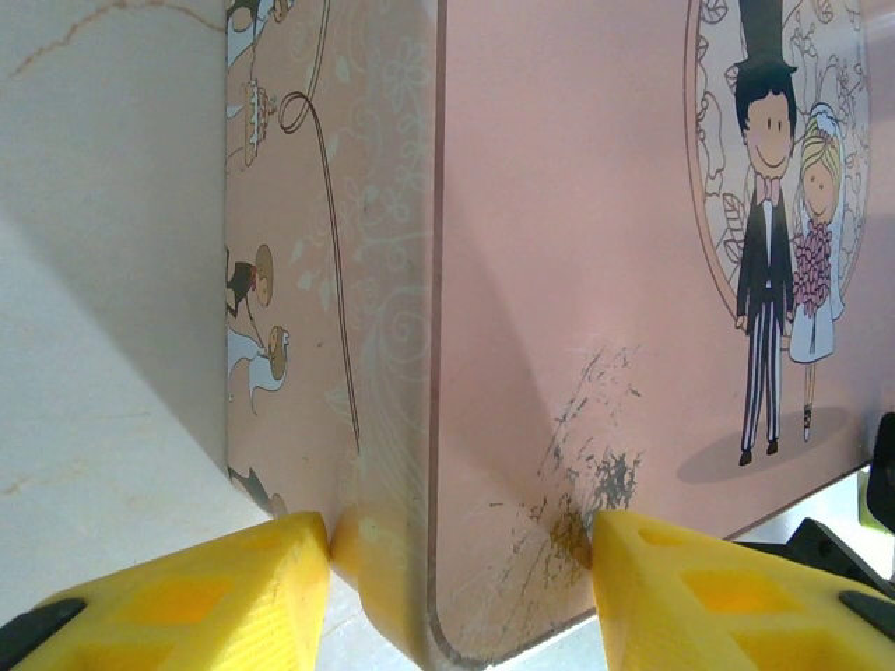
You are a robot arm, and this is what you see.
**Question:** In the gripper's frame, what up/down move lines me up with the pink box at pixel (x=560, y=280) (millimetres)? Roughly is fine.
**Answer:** up by 42

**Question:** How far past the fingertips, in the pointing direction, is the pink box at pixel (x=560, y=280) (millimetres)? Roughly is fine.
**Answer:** 12

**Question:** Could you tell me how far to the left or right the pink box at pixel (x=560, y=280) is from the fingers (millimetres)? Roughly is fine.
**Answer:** right by 16

